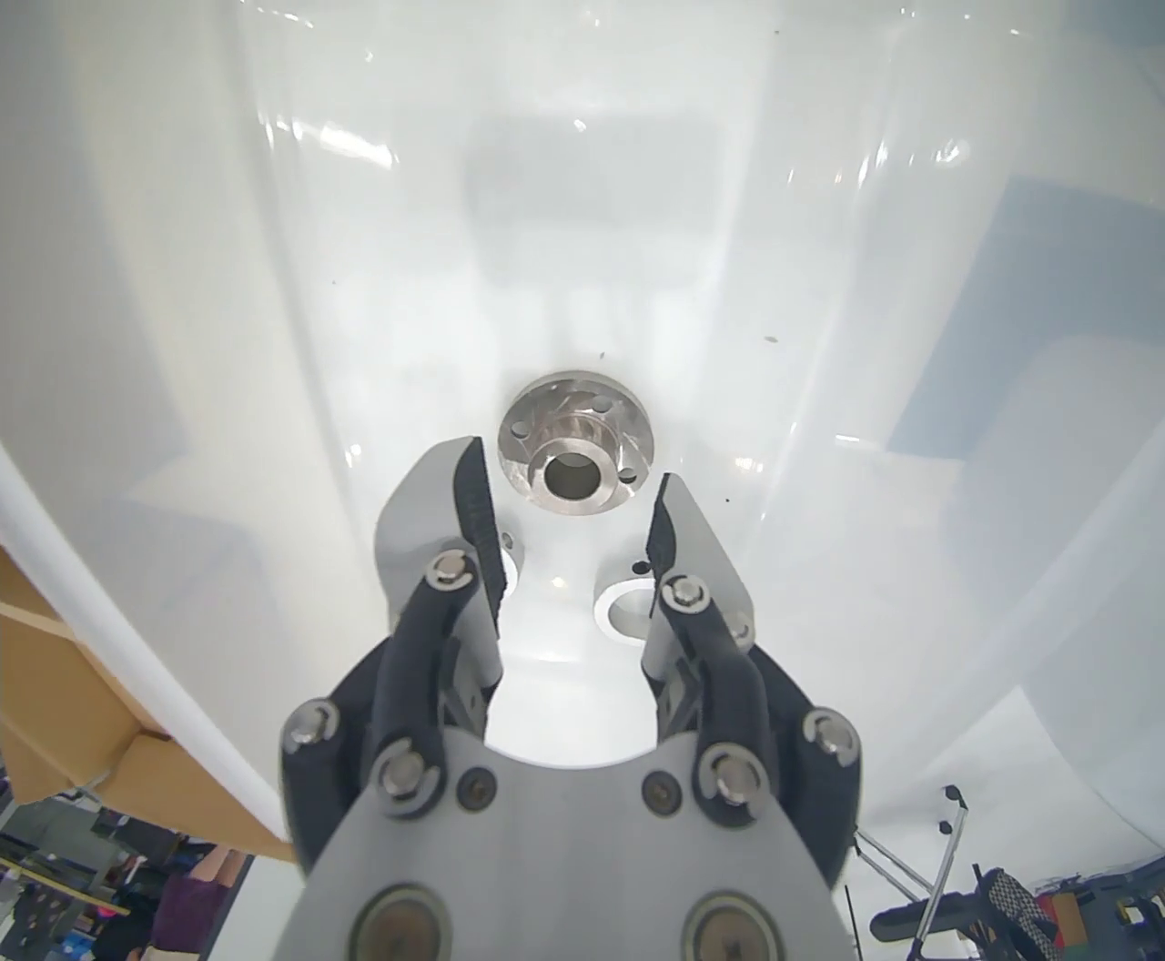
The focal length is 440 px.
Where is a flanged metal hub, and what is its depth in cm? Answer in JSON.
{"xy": [575, 447], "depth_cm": 13.7}
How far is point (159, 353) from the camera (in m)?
0.159
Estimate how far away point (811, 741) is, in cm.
6.8
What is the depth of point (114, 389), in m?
0.168
